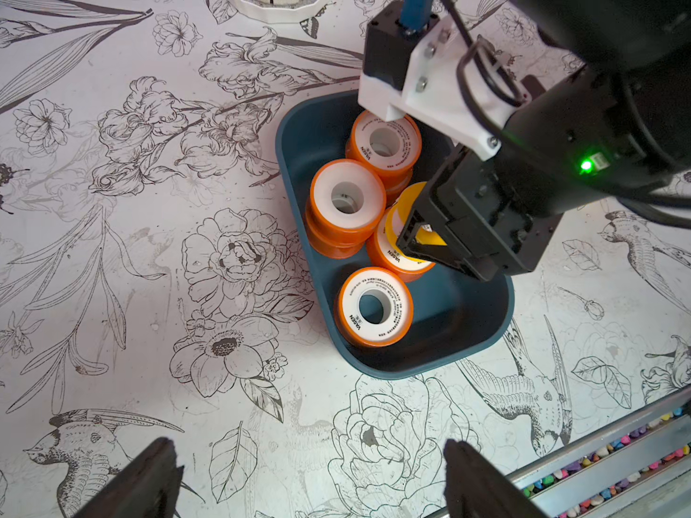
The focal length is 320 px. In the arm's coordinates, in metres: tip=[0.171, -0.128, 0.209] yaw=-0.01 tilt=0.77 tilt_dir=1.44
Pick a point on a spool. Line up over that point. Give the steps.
Spool: at (367, 331)
Going straight down, the gripper lands at: (286, 407)
Offset right in the picture ≈ 0.069 m
Offset up in the picture ≈ 0.062 m
Picture right, in the arm's axes = (cos(yaw), sin(yaw)) = (cos(-0.01), sin(-0.01)) = (1.000, -0.010)
Picture up, in the arm's axes = (-sin(yaw), cos(yaw)) = (0.010, 1.000)
Move = offset right · picture right + offset up · picture up = 0.069 · (1.000, -0.010) + 0.062 · (0.010, 1.000) = (0.070, 0.061) m
Target = tip + move = (0.171, -0.128) + (0.070, 0.061) = (0.241, -0.067) m
Distance to move = √(0.070² + 0.061²) = 0.093 m
Lined up before the move (within 0.02 m)? 0.093 ≥ 0.02, so no
